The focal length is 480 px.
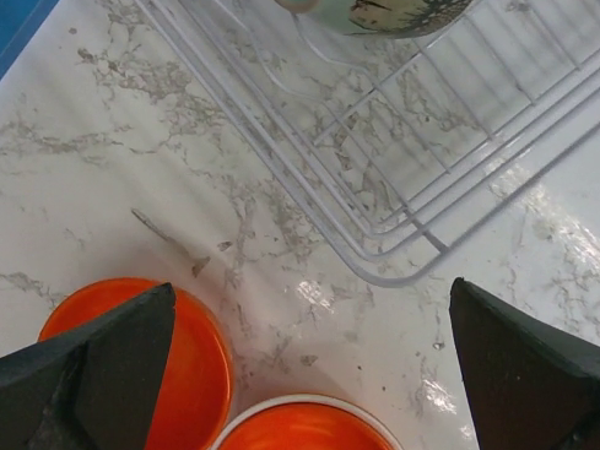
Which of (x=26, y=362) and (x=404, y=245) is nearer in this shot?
(x=26, y=362)

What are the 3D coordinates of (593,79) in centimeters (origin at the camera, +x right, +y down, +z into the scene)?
(17.2, -8.6, 27.6)

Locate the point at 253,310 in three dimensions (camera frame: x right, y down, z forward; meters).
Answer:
(-0.030, 0.055, 0.308)

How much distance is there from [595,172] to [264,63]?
210 mm

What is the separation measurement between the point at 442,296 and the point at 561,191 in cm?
9.5

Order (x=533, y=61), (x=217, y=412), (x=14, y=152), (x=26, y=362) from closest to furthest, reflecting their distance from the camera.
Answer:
(x=26, y=362) < (x=217, y=412) < (x=533, y=61) < (x=14, y=152)

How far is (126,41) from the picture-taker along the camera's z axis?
0.309 meters

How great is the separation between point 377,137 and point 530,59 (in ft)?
0.331

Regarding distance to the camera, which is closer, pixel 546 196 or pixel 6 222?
pixel 546 196

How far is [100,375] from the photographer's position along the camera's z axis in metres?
0.099

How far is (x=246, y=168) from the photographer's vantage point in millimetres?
304

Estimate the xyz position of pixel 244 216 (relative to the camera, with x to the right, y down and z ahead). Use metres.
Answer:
(-0.035, -0.005, 0.306)

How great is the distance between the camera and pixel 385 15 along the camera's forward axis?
203 millimetres

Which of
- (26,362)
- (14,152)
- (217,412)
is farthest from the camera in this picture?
(14,152)

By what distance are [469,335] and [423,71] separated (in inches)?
8.00

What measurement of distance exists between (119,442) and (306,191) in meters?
0.209

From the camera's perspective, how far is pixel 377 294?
0.980 ft

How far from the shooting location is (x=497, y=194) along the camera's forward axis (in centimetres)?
28.7

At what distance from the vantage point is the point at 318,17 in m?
0.209

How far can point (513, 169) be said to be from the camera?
0.285 metres

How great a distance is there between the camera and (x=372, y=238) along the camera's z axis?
0.296 meters

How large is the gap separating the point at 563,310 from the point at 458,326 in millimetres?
187

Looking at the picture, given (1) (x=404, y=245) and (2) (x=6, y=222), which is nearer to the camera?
(1) (x=404, y=245)
